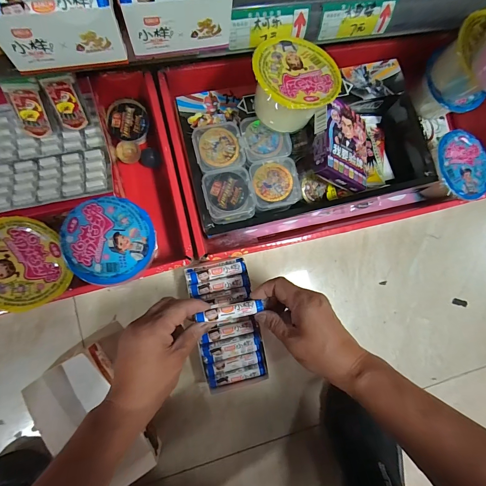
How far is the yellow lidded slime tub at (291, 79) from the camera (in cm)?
33.0
